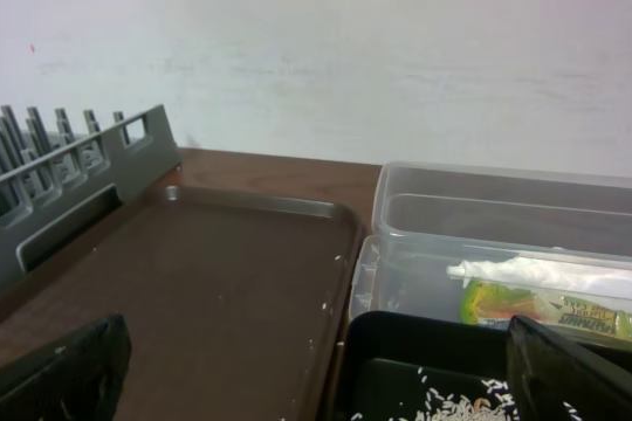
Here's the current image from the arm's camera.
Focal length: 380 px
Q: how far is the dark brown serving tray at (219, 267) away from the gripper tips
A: around 12.2 inches
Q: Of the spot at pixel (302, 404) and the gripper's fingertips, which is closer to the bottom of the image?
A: the spot at pixel (302, 404)
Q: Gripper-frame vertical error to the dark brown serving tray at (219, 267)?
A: down by 5.7 inches
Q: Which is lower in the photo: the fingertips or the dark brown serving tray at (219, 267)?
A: the fingertips
